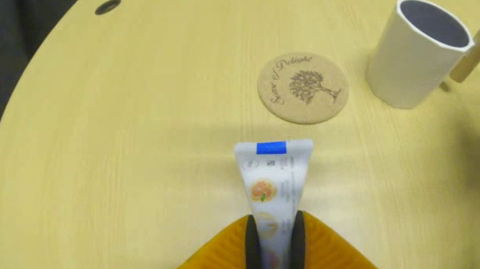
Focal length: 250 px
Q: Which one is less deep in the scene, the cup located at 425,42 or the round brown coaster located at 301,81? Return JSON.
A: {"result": "cup"}
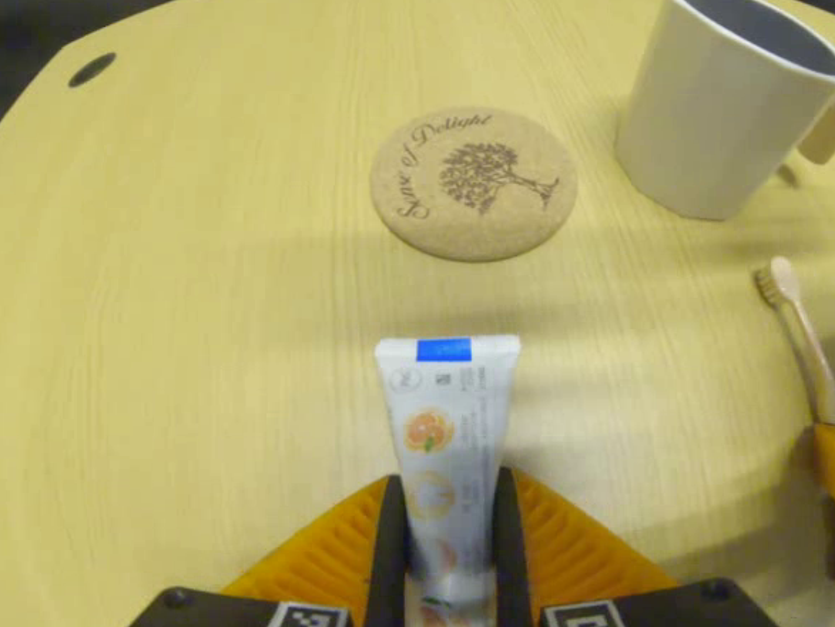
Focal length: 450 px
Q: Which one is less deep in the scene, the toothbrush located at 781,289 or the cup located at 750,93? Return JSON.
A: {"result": "cup"}
